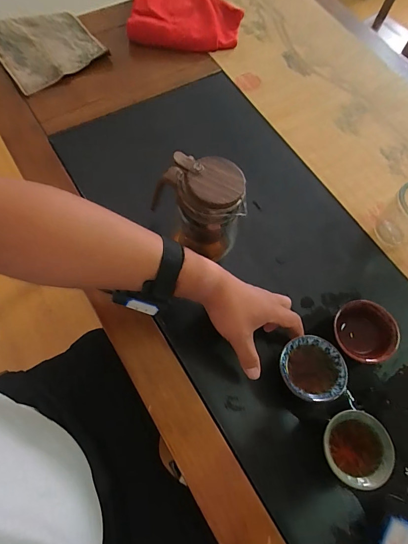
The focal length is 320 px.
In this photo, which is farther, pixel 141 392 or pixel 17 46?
pixel 17 46

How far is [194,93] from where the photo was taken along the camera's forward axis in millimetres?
654

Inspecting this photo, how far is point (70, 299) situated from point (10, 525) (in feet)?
3.443

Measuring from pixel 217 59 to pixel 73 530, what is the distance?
806 millimetres

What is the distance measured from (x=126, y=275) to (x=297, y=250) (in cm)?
32.5

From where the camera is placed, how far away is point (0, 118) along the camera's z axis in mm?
581

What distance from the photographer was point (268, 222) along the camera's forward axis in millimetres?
561

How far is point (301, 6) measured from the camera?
0.779m

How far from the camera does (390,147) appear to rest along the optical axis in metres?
0.620

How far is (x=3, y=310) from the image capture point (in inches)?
43.68

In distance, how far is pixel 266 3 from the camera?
80.8 centimetres

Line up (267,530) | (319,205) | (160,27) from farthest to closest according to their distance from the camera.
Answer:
(160,27)
(319,205)
(267,530)

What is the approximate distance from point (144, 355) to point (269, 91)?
563mm

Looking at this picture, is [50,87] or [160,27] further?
[160,27]

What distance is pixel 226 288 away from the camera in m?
0.363

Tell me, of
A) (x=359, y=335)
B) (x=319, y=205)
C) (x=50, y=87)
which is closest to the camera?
(x=359, y=335)

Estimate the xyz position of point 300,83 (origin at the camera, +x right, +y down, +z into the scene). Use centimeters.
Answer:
(18.3, -35.7, 68.5)

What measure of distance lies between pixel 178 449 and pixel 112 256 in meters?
0.250

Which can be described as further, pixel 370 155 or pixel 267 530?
pixel 370 155

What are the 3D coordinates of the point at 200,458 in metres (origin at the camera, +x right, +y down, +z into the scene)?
(-0.005, 0.229, 0.366)

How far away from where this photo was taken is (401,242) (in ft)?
1.721

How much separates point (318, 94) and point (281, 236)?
0.315m

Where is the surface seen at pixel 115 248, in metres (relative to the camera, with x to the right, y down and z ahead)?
(-0.085, -0.019, 0.304)
